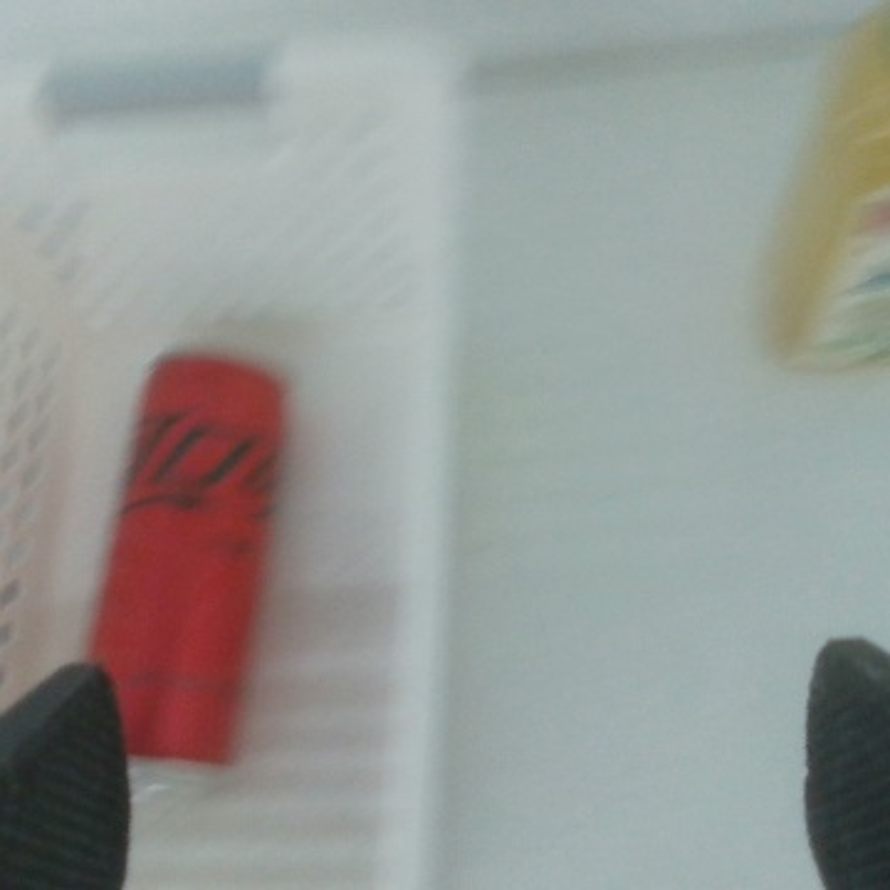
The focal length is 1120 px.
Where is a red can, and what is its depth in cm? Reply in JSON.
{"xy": [189, 559], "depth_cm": 35.6}
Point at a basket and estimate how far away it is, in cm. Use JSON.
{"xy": [112, 213], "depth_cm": 38.7}
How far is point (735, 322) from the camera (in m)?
0.429
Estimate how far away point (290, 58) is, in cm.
32.3
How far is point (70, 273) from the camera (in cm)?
41.6
